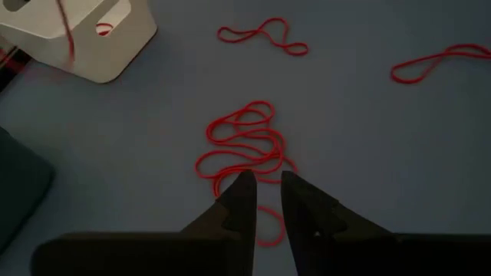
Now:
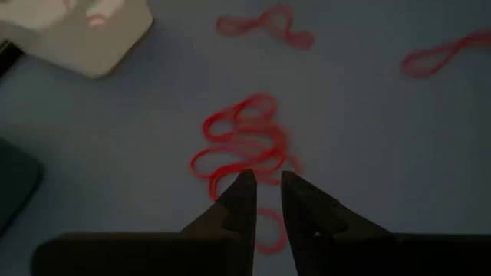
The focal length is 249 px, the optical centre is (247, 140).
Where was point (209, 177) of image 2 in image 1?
[213, 178]
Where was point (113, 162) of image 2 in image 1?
[120, 164]
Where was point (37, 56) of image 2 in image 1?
[44, 62]
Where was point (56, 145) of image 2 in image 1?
[65, 148]
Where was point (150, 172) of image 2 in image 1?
[157, 174]
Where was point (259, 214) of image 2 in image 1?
[260, 212]
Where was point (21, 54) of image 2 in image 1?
[30, 59]
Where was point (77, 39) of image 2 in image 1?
[86, 48]
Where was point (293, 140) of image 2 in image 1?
[290, 144]
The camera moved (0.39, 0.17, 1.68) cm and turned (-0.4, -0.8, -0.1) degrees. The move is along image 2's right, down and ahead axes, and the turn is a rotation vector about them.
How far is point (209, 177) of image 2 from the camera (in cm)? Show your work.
Same point in image 1: (213, 178)
Lens distortion: small
Corrected for the turn = (213, 178) rotated by (0.4, 0.8, 0.1) degrees = (217, 176)
Parallax in x = 217 - 209 = 8 px, too small to triangulate
Depth: about 21.9 cm
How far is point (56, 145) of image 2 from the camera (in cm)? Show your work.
Same point in image 1: (65, 148)
Lens distortion: small
Corrected for the turn = (65, 148) rotated by (0.4, 0.8, 0.1) degrees = (70, 146)
Parallax in x = 70 - 56 = 14 px
Pixels from centre = 70 - 247 = -177 px
Depth = (focal length * move right - pixels from centre * move ahead) / parallax = (249 * 0.39 - (-177) * 1.68) / 14 = (97.11 - (-297.36)) / 14 = 394.47 / 14 = 28.2 cm
